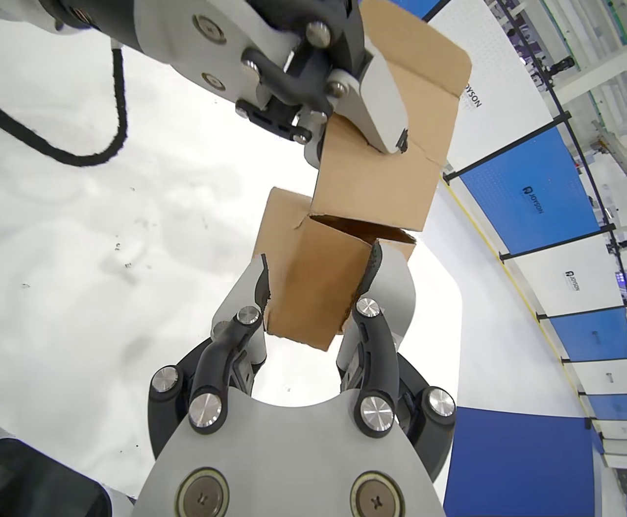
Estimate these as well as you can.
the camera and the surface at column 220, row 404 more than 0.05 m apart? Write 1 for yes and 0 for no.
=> 1
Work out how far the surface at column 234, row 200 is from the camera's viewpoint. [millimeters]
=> 314
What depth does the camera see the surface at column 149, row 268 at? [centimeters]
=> 24.1
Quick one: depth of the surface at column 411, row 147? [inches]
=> 4.9
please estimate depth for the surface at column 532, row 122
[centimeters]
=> 188.2
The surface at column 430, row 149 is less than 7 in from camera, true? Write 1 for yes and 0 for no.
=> 1
